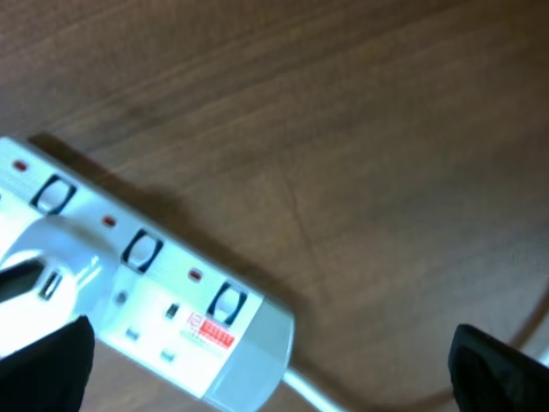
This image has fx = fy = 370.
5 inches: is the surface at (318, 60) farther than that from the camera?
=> yes
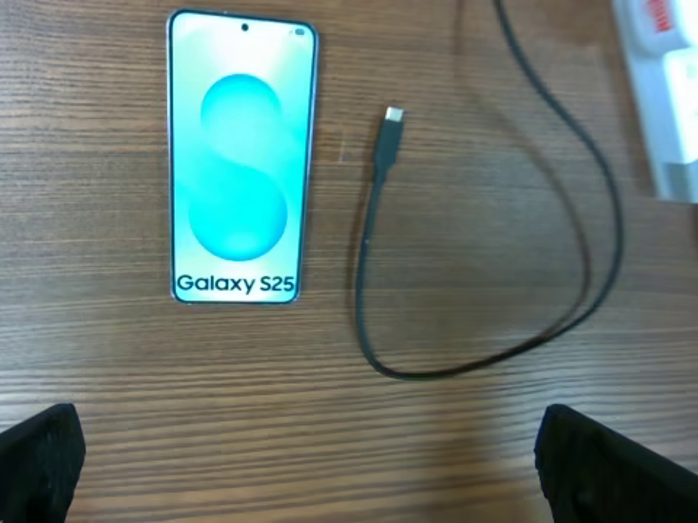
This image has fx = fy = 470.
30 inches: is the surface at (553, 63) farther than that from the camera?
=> no
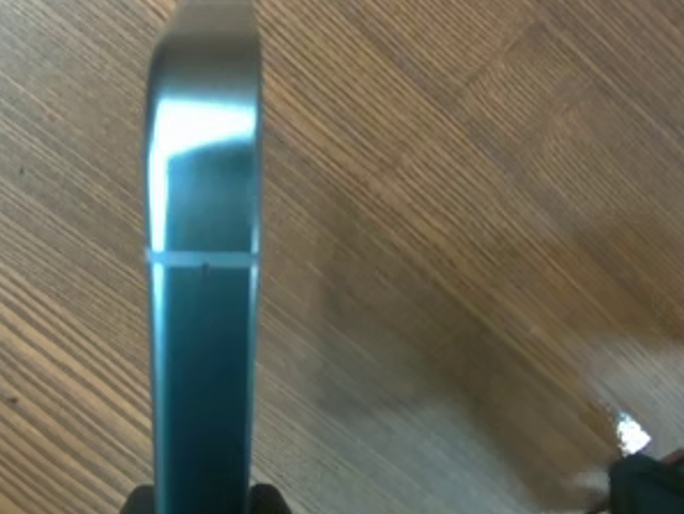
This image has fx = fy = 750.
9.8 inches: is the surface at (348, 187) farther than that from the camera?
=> yes
